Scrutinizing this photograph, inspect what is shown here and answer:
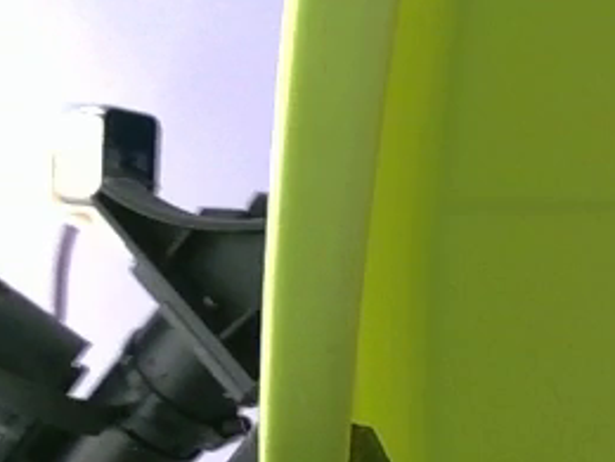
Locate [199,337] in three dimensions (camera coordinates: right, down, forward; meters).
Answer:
(-0.039, 0.039, 0.333)

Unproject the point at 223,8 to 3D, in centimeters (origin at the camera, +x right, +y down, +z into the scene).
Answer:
(-8.6, -22.9, 99.5)

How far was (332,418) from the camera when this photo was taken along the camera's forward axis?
3.79 inches

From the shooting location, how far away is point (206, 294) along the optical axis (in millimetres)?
341

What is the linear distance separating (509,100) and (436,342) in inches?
1.79

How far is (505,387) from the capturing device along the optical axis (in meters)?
0.17

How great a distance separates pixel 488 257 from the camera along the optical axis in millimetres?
169

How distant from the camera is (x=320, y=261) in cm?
9.4

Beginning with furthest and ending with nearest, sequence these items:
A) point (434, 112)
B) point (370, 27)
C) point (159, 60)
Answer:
point (159, 60) > point (434, 112) > point (370, 27)

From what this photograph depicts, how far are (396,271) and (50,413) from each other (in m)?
0.27

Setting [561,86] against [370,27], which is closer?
[370,27]

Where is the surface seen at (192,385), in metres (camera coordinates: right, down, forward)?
(-0.047, 0.064, 0.378)

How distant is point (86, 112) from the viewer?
40.4cm

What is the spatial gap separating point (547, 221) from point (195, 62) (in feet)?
2.74

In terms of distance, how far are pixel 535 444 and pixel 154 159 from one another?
280 mm

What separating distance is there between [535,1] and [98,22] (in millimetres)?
855

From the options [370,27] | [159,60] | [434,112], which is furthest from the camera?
[159,60]

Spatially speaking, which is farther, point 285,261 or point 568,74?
point 568,74

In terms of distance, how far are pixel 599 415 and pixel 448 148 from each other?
62 millimetres

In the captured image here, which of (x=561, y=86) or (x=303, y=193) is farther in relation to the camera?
(x=561, y=86)

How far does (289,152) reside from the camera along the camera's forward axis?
0.302 feet

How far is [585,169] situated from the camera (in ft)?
0.55

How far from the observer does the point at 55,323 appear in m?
0.41
